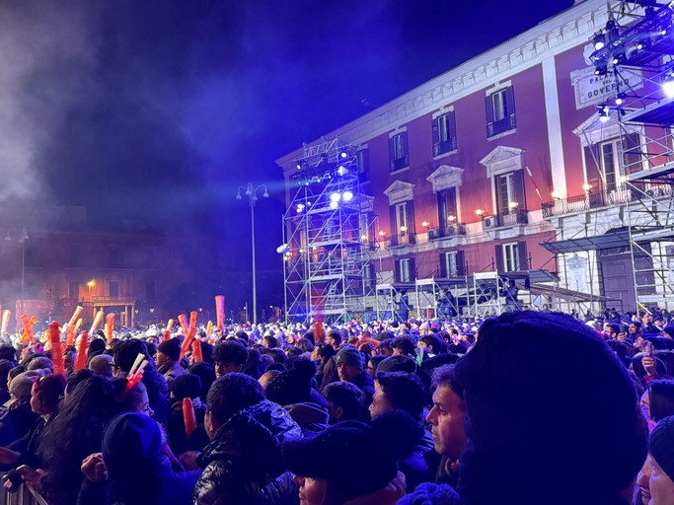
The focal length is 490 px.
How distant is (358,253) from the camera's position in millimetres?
33950

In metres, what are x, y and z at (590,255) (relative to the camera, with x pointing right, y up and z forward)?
(11.90, -0.16, 23.47)

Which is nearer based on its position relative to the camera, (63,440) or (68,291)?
(63,440)

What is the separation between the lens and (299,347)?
8.74 m

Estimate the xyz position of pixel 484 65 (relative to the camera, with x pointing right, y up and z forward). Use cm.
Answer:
(836, 1064, 2830)

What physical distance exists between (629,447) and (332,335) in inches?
324

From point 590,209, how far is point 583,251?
2036mm

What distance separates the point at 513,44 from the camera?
26.7 metres

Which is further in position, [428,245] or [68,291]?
[68,291]

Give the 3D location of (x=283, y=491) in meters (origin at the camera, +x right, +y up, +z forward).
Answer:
(-0.27, -1.19, 2.45)

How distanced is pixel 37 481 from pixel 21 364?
3357 millimetres

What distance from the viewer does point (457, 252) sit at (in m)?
30.1

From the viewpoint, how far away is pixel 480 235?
28.9 metres

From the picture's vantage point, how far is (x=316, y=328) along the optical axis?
1218cm

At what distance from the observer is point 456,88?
30.0 m

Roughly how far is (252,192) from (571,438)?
25.8 meters

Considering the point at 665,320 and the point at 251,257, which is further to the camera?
the point at 251,257

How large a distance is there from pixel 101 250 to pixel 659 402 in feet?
170

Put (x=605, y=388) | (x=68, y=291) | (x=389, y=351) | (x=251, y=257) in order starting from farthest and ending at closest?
1. (x=251, y=257)
2. (x=68, y=291)
3. (x=389, y=351)
4. (x=605, y=388)

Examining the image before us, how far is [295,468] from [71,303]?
49175 millimetres

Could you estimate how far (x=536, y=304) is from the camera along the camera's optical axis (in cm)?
2401

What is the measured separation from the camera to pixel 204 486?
226cm

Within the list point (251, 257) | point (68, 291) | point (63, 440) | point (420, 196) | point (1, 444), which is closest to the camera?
point (63, 440)
